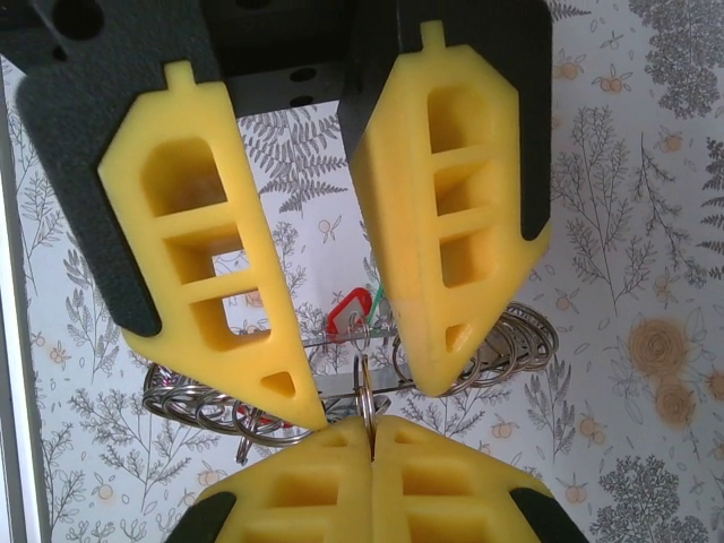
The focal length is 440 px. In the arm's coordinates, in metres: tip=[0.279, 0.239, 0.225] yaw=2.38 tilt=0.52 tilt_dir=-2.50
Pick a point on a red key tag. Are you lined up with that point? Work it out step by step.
Red key tag: pixel (347, 311)
Going straight down, the gripper lands at: (338, 346)
Gap right in the picture ≈ 0.007 m
Gap up in the picture ≈ 0.023 m
Picture right, in the arm's axes = (cos(yaw), sin(yaw)) = (cos(2.38), sin(2.38)) = (-0.724, 0.690)
Picture up, in the arm's axes = (-sin(yaw), cos(yaw)) = (-0.690, -0.724)
Move = gap right × picture right + gap up × picture up = 0.007 × (-0.724, 0.690) + 0.023 × (-0.690, -0.724) = (-0.021, -0.012) m
Goal = tip + move = (0.279, 0.239) + (-0.021, -0.012) = (0.258, 0.227) m
Distance to move = √((-0.021)² + (-0.012)²) = 0.024 m
Lined up (within 0.02 m)? 0.024 ≥ 0.02, so no
